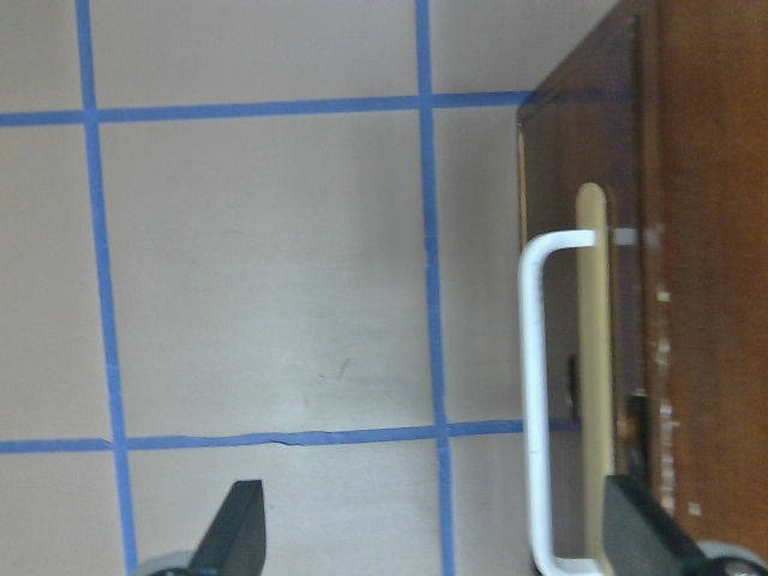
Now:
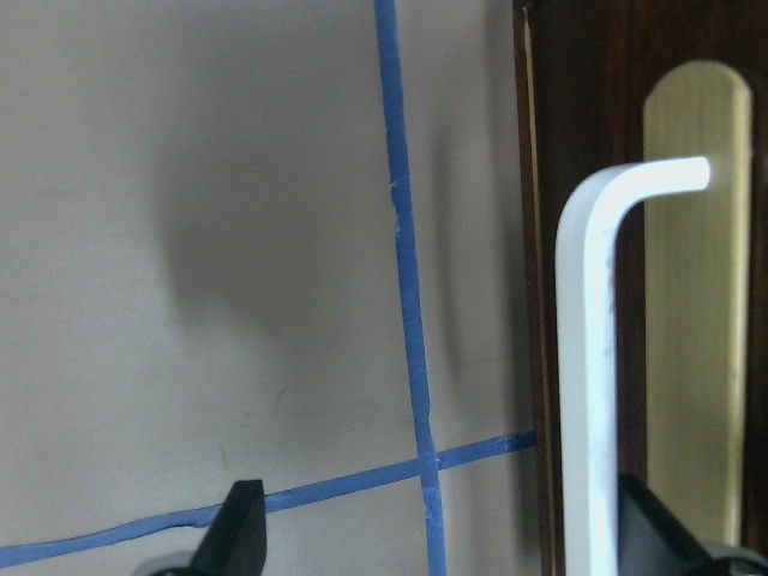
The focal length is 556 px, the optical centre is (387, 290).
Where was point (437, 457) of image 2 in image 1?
[448, 427]
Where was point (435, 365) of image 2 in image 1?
[449, 360]
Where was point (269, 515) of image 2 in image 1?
[331, 446]
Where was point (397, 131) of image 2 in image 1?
[431, 202]
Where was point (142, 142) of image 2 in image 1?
[276, 205]
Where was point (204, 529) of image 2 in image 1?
[290, 448]
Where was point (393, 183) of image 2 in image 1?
[425, 235]
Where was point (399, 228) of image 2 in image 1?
[429, 265]
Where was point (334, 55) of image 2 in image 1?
[392, 155]
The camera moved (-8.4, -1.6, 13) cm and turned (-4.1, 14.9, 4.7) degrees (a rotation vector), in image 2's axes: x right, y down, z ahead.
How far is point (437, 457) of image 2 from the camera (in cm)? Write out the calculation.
Same point in image 1: (448, 427)
Lens distortion: small
With the camera's turn undone = (448, 427) rotated by (4.1, -14.9, -4.7) degrees = (312, 386)
Parallax in x = 312 - 437 = -125 px
Pixels from centre = 312 - 387 = -75 px
Depth = (focal length * move right - pixels from centre * move ahead) / parallax = (556 * (-8.4) - (-75) * 13) / (-125) = (-4670.4 - (-975)) / (-125) = -3695.4 / (-125) = 29.6 cm
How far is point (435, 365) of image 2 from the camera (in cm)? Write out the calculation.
Same point in image 1: (449, 360)
Lens distortion: small
With the camera's turn undone = (449, 360) rotated by (4.1, -14.9, -4.7) degrees = (308, 321)
Parallax in x = 308 - 435 = -127 px
Pixels from centre = 308 - 387 = -79 px
Depth = (focal length * move right - pixels from centre * move ahead) / parallax = (556 * (-8.4) - (-79) * 13) / (-127) = (-4670.4 - (-1027)) / (-127) = -3643.4 / (-127) = 28.7 cm
